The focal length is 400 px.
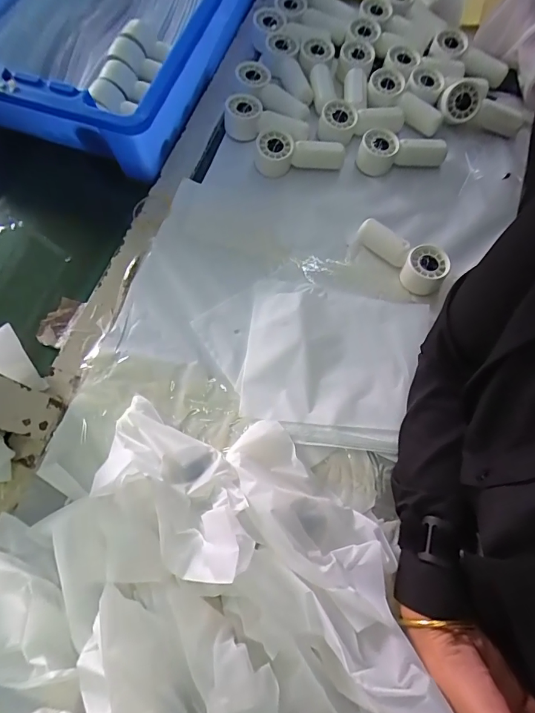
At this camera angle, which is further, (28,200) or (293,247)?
(28,200)

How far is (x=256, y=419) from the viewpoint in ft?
1.325

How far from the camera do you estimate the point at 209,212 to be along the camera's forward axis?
0.493 m

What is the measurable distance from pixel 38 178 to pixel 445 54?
1.928 ft

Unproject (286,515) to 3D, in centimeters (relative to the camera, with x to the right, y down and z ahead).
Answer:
(1.6, 13.4, 33.7)

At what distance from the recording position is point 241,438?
0.390 metres

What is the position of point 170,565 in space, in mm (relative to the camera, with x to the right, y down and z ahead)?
(-76, 164, 315)

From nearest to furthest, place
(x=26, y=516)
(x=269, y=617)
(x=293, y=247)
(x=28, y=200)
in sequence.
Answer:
(x=269, y=617)
(x=26, y=516)
(x=293, y=247)
(x=28, y=200)

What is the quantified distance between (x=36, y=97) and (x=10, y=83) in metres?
0.043

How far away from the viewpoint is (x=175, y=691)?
0.921 ft

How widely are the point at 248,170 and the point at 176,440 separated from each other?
0.351m

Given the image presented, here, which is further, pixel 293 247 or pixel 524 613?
pixel 293 247

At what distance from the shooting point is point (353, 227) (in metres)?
0.489

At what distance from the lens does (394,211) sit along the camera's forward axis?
501mm

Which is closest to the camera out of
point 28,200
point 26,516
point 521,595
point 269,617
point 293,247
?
point 521,595

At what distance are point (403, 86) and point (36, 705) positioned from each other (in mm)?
754

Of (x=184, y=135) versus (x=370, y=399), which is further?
(x=184, y=135)

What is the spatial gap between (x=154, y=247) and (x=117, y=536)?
1.018 ft

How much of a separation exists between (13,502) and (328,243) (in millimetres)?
432

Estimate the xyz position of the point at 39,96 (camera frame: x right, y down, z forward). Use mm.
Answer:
(-235, -268, 414)

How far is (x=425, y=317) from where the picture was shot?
43.8 cm

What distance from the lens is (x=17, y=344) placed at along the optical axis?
412 millimetres

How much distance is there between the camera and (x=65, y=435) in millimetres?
401
